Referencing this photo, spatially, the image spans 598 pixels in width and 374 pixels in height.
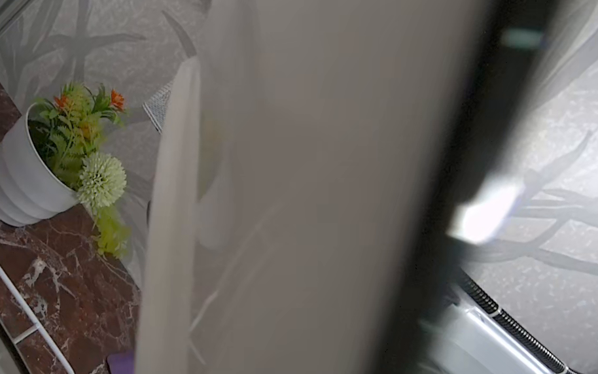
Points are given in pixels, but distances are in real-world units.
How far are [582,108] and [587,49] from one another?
76 millimetres

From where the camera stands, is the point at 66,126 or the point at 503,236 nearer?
the point at 66,126

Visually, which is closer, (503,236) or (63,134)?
(63,134)

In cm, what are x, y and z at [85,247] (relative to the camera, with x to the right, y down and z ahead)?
(-33.1, 9.0, 62.8)

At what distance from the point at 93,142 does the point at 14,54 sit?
363 millimetres

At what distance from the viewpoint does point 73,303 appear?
1.785 ft

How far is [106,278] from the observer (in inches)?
25.30

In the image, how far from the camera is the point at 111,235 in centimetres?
51.3

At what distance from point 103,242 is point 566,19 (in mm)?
678

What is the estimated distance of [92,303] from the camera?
0.582 m

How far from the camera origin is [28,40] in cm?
67.3

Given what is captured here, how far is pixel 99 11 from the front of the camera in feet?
2.203

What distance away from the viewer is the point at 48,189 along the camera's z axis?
0.457 meters

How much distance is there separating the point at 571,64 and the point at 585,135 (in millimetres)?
99

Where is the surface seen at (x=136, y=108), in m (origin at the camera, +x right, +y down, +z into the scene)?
(-0.279, -0.127, 0.719)

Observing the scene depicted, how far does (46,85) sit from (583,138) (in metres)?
0.836

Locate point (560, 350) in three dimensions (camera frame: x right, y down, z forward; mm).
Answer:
(404, 253, 874)

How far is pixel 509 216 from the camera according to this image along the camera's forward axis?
0.802m

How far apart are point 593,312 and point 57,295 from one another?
828 millimetres

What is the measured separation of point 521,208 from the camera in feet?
2.623
